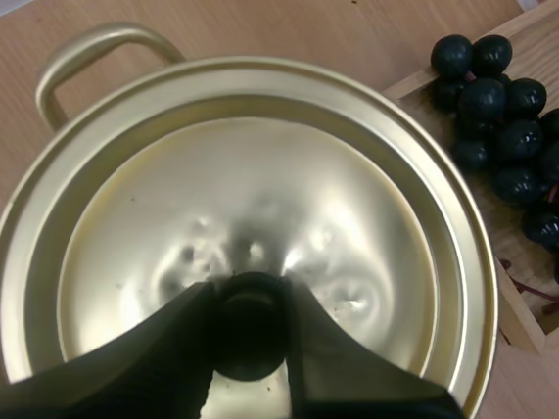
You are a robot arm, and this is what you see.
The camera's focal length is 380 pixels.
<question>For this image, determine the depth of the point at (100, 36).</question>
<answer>12.3 centimetres</answer>
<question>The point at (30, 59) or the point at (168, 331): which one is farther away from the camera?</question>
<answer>the point at (30, 59)</answer>
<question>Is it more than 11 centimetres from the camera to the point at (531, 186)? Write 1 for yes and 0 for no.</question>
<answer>1</answer>
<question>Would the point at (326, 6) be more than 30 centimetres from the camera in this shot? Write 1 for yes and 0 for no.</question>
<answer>0</answer>
